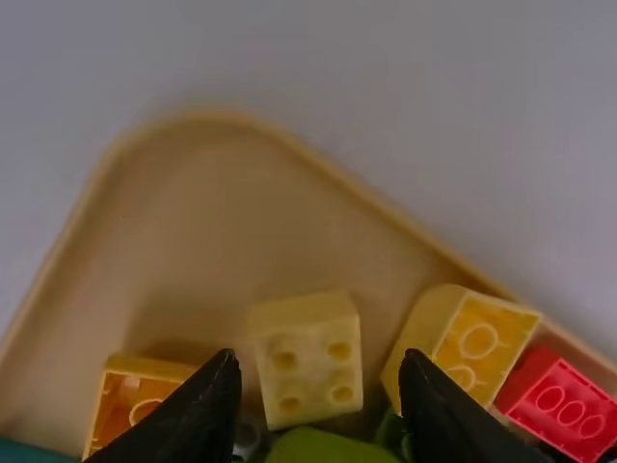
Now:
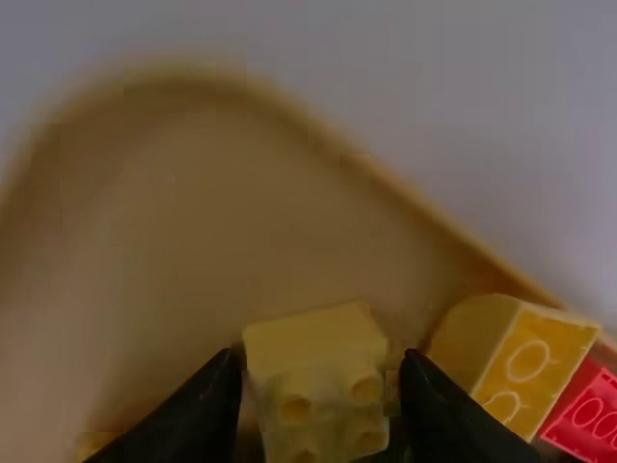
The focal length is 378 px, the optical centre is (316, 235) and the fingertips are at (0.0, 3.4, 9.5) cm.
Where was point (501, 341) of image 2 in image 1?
[450, 321]
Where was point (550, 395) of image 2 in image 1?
[501, 373]
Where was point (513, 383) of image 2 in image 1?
[467, 359]
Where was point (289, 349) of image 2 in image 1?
[282, 318]
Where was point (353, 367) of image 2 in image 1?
[332, 336]
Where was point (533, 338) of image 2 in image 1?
[481, 321]
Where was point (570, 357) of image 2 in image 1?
[516, 340]
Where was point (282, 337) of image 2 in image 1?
[279, 309]
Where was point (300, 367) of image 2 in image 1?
[289, 330]
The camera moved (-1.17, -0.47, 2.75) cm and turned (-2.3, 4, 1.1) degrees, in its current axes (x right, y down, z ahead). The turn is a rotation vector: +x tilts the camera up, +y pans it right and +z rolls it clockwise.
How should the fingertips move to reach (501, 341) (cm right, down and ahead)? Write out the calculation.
Same point in image 1: (450, 321)
Lens distortion: small
With the camera's turn undone = (450, 321) rotated by (2.3, -4, -1.1) degrees = (421, 301)
Shift in x = 421 - 501 = -80 px
Pixels from centre = 421 - 316 = 105 px
Depth = (focal length · move right - pixels from centre · move ahead) / shift = (378 · (-1.17) - 105 · 2.75) / (-80) = (-442.26 - 288.75) / (-80) = -731.01 / (-80) = 9.1 cm
Right of the camera = (x - centre x) · depth / focal length = (501 - 316) · 9.1 / 378 = 4.5 cm
Down from the camera = (y - centre y) · depth / focal length = (341 - 235) · 9.1 / 378 = 2.6 cm
From the fingertips = (right, down, depth) - fingertips = (4.5, 2.6, 9.1) - (0.0, 3.4, 9.5) = (4.5, -0.8, -0.4) cm
Between the fingers? maybe
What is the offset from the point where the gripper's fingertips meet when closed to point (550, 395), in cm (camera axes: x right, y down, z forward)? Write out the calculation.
Same point in image 1: (501, 373)
Lens distortion: small
With the camera's turn undone = (501, 373) rotated by (2.3, -4, -1.1) degrees = (469, 349)
Shift in x = 469 - 550 = -81 px
Pixels from centre = 469 - 316 = 153 px
Depth = (focal length · move right - pixels from centre · move ahead) / shift = (378 · (-1.17) - 153 · 2.75) / (-81) = (-442.26 - 420.75) / (-81) = -863.01 / (-81) = 10.7 cm
Right of the camera = (x - centre x) · depth / focal length = (550 - 316) · 10.7 / 378 = 6.6 cm
Down from the camera = (y - centre y) · depth / focal length = (395 - 235) · 10.7 / 378 = 4.5 cm
From the fingertips = (right, down, depth) - fingertips = (6.6, 4.5, 10.7) - (0.0, 3.4, 9.5) = (6.6, 1.1, 1.2) cm
Between the fingers? no
